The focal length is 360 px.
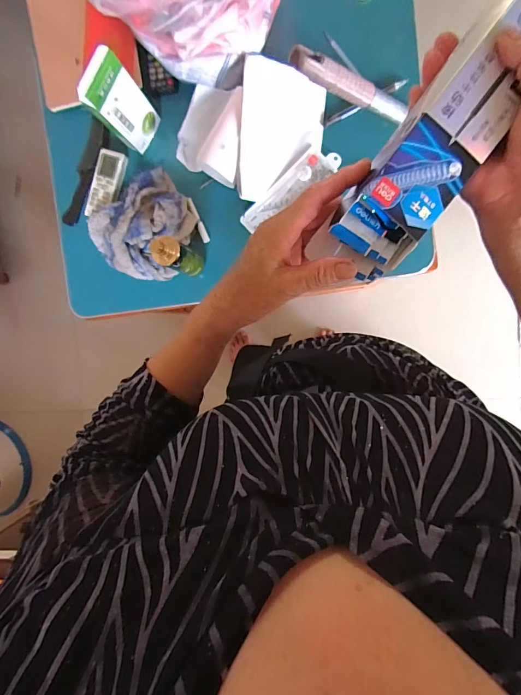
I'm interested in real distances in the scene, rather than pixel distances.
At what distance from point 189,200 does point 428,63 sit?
442 mm

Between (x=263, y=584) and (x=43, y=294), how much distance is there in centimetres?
192.2

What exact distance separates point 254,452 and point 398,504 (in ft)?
0.29

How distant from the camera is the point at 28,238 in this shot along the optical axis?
63.32 inches

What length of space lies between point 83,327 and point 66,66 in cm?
143.4

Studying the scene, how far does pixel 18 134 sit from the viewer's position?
1350 millimetres

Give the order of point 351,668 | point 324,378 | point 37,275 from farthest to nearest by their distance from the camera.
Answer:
point 37,275 > point 324,378 > point 351,668

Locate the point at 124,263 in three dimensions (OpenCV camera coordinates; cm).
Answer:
(-23.7, -14.7, 63.2)

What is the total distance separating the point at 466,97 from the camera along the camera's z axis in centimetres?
25.8

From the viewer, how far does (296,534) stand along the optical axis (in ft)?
0.58

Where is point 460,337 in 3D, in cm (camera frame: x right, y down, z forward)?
(61.8, -3.1, 112.3)

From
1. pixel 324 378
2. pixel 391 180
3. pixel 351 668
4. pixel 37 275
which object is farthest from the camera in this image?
pixel 37 275

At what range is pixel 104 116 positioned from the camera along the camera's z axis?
530mm

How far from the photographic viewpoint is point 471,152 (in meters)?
0.26

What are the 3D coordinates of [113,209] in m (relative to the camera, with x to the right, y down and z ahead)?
(-0.257, -0.242, 0.636)

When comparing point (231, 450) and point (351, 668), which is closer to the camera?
point (351, 668)

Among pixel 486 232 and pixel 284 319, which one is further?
pixel 284 319

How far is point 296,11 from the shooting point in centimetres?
59.7

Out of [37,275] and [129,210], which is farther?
[37,275]

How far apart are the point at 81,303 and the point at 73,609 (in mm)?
676

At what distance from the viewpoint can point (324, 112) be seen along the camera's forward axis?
603 millimetres

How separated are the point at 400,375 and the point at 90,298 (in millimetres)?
659

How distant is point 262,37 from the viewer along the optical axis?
0.56 m
